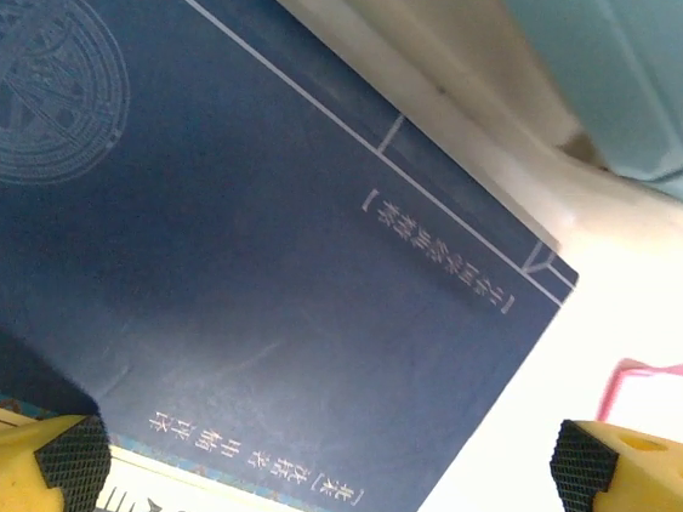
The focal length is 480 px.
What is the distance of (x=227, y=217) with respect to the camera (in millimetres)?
92

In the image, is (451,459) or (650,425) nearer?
(451,459)

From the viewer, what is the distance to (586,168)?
0.363 ft

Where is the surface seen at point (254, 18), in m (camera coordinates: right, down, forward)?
(-0.016, -0.042, 0.085)

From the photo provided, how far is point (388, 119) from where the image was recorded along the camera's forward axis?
9.9 cm

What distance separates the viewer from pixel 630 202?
0.108 m

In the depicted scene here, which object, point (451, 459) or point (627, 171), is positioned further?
point (451, 459)

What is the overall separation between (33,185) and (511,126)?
0.329 ft

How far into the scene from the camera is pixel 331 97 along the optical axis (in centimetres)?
9.4

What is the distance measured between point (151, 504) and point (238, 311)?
1.79 inches

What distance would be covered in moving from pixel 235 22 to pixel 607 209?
96mm

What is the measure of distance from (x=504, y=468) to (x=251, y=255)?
108mm

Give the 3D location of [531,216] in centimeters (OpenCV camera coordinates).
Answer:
(4.8, -1.0, 12.3)

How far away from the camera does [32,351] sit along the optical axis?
0.278 feet

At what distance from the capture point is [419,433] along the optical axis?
0.120 m

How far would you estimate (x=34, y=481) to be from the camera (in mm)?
73

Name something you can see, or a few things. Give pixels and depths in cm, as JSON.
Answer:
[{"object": "backpack", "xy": [621, 57], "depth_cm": 6.9}]

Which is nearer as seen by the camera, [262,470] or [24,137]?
[24,137]
